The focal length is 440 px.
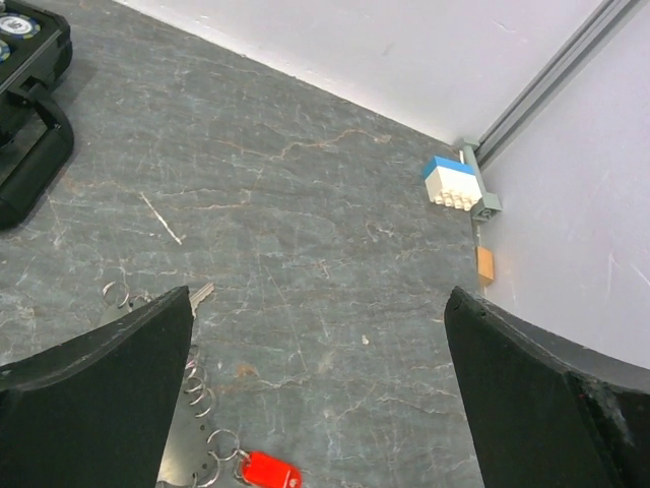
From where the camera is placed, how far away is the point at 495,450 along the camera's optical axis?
0.353 ft

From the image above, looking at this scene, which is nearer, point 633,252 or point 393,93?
point 633,252

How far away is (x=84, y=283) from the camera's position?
0.36m

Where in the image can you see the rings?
(195, 388)

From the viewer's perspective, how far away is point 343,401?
1.277 feet

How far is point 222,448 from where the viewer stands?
0.33 meters

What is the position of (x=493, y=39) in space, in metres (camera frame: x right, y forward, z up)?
(0.223, 0.582, 0.272)

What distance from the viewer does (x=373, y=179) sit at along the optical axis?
22.57 inches

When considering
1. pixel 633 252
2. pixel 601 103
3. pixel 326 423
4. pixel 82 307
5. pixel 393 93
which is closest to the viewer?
pixel 82 307

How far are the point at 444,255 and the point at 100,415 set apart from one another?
49.7cm

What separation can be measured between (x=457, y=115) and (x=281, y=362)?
0.49 meters

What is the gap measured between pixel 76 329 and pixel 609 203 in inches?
20.21

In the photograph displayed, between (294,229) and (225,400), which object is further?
(294,229)

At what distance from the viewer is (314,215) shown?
0.50 meters

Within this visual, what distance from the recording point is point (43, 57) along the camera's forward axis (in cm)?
40.7

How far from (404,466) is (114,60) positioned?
0.53 m

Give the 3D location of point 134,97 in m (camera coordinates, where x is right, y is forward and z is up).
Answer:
(-0.216, 0.494, 0.166)

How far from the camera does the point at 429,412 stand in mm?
416
